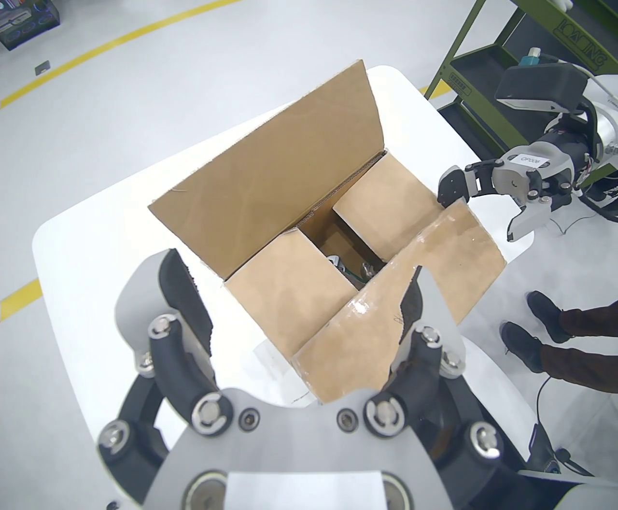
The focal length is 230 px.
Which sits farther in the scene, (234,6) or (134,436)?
(234,6)

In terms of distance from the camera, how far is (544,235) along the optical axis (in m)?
1.15

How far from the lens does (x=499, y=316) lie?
103.6 cm

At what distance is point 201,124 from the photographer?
4.175ft

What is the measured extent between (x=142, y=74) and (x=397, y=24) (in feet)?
5.87

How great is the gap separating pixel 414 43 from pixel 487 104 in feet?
3.91

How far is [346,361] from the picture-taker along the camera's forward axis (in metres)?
0.26

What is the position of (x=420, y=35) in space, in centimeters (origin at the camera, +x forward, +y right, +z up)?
(152.9, 86.6, 159.6)

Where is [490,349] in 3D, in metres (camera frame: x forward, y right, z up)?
(0.991, 0.859, -0.415)

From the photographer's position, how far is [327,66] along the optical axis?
1.41m

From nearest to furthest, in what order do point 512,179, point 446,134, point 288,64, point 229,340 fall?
point 512,179, point 229,340, point 446,134, point 288,64

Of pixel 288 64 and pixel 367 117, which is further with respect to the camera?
pixel 288 64

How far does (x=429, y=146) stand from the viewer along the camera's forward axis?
54.1cm

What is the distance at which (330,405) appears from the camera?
2.39 inches

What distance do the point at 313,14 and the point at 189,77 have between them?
1.01 metres

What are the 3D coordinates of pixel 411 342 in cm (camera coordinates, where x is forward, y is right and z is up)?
(8.3, 4.1, -3.1)

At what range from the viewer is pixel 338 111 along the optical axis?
26.9 centimetres

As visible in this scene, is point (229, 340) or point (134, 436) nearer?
point (134, 436)

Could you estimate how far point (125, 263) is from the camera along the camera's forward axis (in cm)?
45.1

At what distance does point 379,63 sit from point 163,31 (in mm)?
1487

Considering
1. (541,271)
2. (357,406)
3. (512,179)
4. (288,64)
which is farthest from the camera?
(288,64)

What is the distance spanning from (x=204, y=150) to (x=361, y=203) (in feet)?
1.28

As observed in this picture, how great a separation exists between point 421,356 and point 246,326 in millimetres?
356
